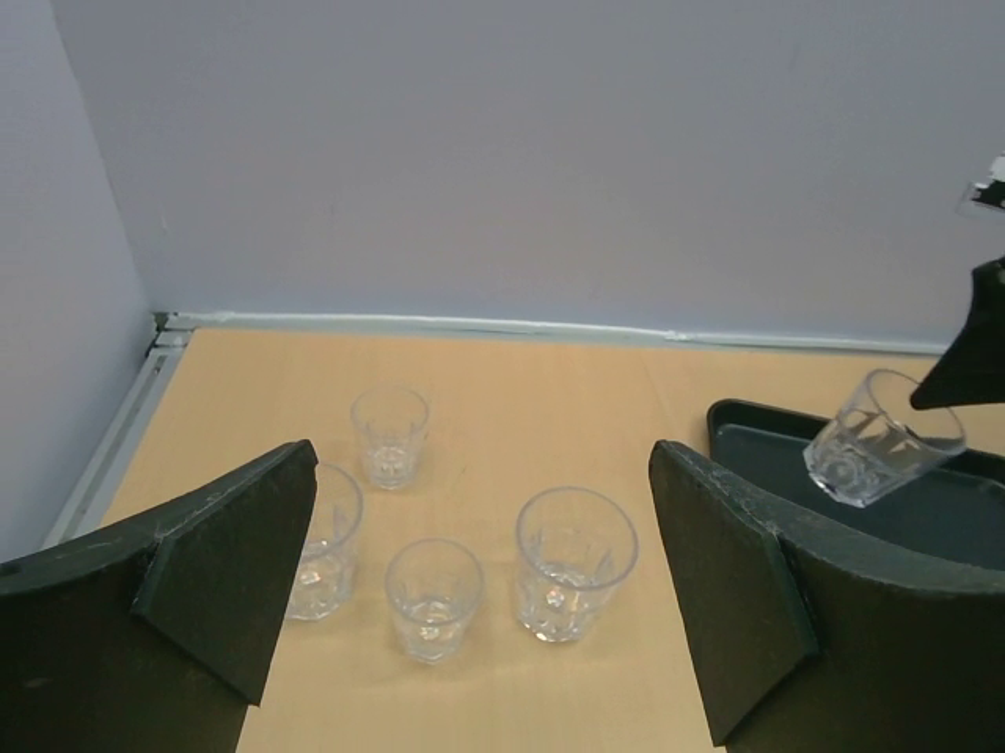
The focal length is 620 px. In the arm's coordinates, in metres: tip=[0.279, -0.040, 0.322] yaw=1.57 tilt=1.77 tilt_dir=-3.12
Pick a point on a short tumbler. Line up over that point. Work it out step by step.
Short tumbler: at (577, 542)
Going straight down, the gripper lands: below the picture
Error right in the picture ≈ 0.088 m
Error up in the picture ≈ 0.176 m
Picture right, in the arm's axes = (cos(yaw), sin(yaw)) = (cos(1.57), sin(1.57)) = (0.001, 1.000)
Picture up, in the arm's axes = (-sin(yaw), cos(yaw)) = (-1.000, 0.001)
Move = error right · picture right + error up · picture up = 0.088 · (0.001, 1.000) + 0.176 · (-1.000, 0.001) = (-0.176, 0.088) m
New position = tip + move = (0.279, -0.040) + (-0.176, 0.088) = (0.103, 0.048) m
Distance to move = √((-0.176)² + 0.088²) = 0.197 m
Lined up before moving (within 0.02 m)? 0.197 ≥ 0.02, so no
